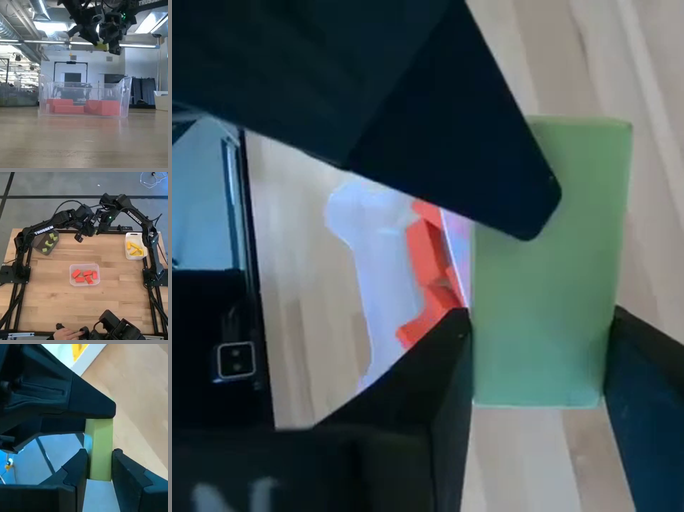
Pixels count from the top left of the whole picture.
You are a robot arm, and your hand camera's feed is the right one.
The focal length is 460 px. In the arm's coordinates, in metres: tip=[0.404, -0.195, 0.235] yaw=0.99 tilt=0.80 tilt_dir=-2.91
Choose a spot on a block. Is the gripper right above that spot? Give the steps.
Block: pixel (555, 257)
Where the gripper would land: (540, 333)
Offset right in the picture ≈ 0.013 m
Offset up in the picture ≈ 0.015 m
Picture right, in the arm's axes = (cos(yaw), sin(yaw)) = (cos(0.99), sin(0.99)) = (0.549, 0.836)
Picture up, in the arm's axes = (-sin(yaw), cos(yaw)) = (-0.836, 0.549)
Move = offset right · picture right + offset up · picture up = 0.013 · (0.549, 0.836) + 0.015 · (-0.836, 0.549) = (-0.005, 0.019) m
New position = tip + move = (0.404, -0.195) + (-0.005, 0.019) = (0.399, -0.176) m
Distance to move = √((-0.005)² + 0.019²) = 0.01965 m
Lined up (within 0.02 m)? 0.01965 < 0.02, so yes
